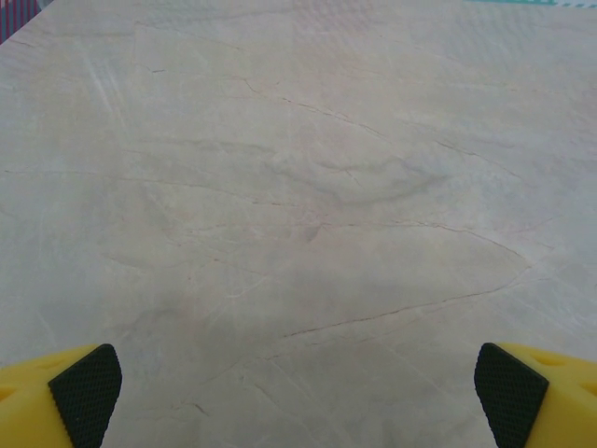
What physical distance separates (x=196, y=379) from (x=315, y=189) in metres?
0.107

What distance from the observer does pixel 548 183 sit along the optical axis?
0.199m

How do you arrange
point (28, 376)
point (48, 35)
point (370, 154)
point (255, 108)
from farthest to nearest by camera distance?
point (48, 35)
point (255, 108)
point (370, 154)
point (28, 376)

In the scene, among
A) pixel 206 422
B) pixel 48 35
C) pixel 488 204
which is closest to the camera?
pixel 206 422

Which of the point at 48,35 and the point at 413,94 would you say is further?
the point at 48,35

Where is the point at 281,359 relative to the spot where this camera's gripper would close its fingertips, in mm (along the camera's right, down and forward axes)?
(-5, 17, 49)

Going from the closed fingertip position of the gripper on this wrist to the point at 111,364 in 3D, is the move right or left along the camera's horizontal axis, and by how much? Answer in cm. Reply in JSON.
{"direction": "left", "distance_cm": 4.6}

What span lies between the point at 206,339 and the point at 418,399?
0.084 metres

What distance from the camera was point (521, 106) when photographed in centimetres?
24.0

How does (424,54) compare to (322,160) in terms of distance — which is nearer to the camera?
(322,160)

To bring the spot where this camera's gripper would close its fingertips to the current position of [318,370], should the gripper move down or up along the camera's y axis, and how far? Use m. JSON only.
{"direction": "down", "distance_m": 0.020}

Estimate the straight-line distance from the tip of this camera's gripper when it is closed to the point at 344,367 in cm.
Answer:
5.5

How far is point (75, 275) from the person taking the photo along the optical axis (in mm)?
163

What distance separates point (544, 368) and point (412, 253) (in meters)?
0.099

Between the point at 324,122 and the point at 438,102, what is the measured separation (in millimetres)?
81

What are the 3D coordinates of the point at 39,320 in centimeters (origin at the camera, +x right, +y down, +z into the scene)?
(-10.5, 4.0, 15.0)

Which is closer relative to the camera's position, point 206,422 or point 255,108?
point 206,422

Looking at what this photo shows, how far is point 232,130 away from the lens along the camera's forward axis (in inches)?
8.76

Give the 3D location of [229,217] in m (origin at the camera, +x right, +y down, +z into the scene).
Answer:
(-0.032, -0.004, 0.182)

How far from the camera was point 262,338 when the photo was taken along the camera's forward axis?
5.77 inches

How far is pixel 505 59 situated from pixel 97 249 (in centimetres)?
30.7

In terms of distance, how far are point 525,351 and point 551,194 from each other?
0.486 feet

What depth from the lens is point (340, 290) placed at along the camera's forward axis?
0.523 ft

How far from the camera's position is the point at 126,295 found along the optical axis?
0.157 metres

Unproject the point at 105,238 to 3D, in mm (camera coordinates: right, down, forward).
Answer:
(-90, 6, 175)

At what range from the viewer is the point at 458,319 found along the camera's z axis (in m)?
0.152

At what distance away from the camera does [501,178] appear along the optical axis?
200 millimetres
